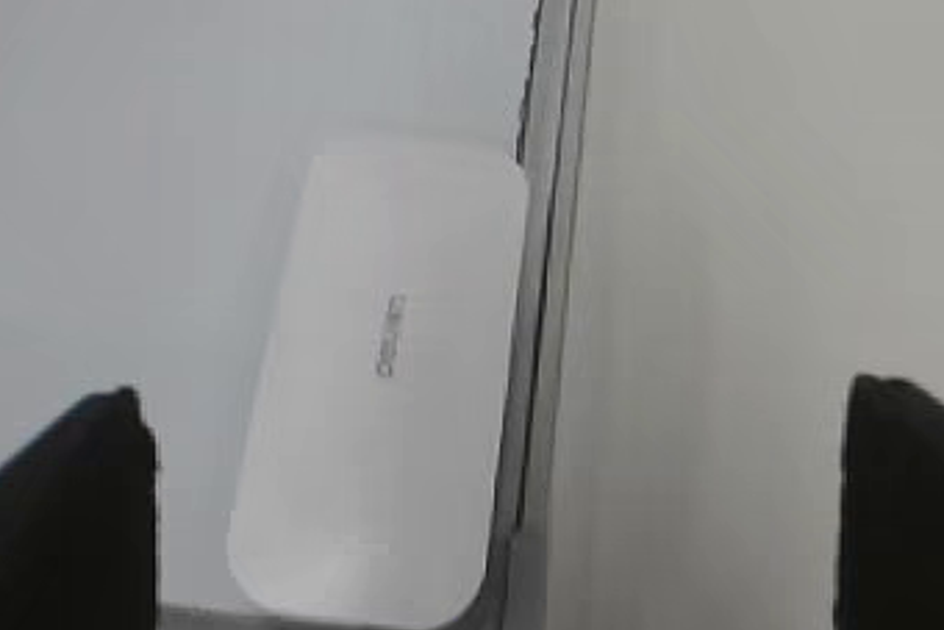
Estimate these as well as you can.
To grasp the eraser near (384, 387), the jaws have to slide left.
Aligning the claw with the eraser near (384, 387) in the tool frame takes 2.6 cm to the left and 11.9 cm down.
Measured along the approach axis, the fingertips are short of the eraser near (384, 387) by 20.2 cm.
